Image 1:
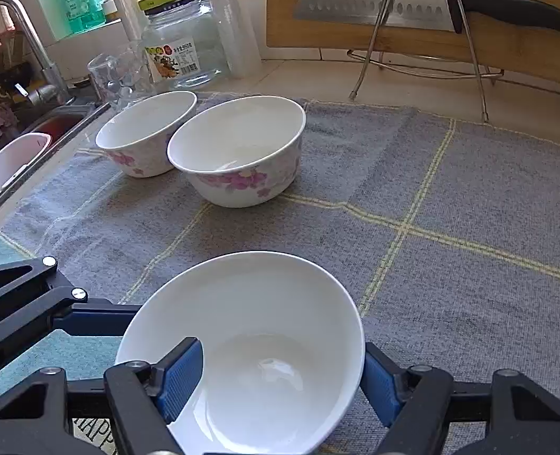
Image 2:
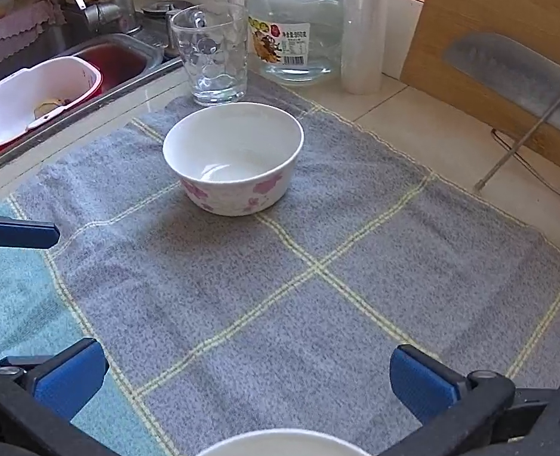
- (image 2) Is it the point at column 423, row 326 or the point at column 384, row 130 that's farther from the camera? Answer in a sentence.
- The point at column 384, row 130, it's more distant.
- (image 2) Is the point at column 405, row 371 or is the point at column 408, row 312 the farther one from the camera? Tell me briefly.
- the point at column 408, row 312
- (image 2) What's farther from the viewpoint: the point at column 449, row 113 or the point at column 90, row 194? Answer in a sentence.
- The point at column 449, row 113 is farther.
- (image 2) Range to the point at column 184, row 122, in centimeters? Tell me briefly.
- About 37 cm from the camera.
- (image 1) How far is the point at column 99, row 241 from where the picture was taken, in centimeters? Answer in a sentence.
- It's 33 cm away.
